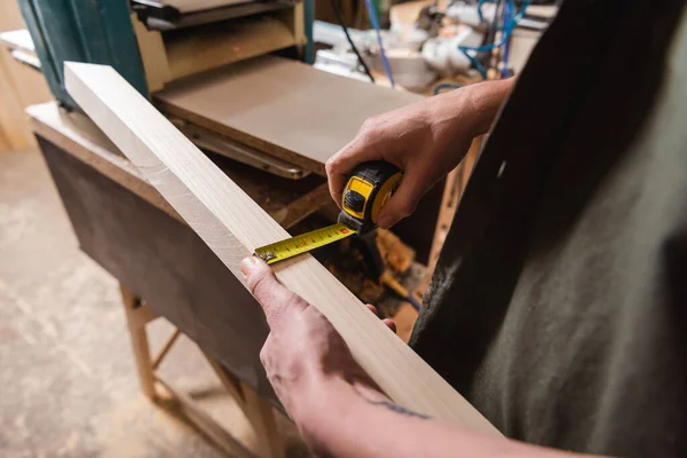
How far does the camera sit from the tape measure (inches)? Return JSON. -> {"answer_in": 25.4}
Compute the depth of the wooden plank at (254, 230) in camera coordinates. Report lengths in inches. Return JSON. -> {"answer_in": 23.5}
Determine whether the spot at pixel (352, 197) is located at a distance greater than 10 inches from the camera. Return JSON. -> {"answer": true}
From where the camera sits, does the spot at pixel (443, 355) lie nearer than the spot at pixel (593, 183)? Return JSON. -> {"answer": false}
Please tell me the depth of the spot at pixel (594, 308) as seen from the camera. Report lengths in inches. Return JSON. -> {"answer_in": 16.5}
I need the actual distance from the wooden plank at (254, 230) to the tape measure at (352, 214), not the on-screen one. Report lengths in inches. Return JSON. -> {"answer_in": 4.5}
